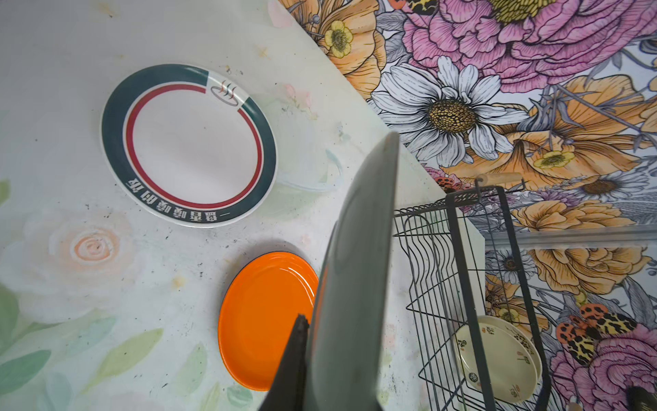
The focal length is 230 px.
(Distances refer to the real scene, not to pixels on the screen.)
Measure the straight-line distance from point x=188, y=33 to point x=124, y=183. Roughly 0.227 m.
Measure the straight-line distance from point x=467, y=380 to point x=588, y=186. Roughly 0.519 m.
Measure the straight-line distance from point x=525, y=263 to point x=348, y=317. Roughly 0.983 m.
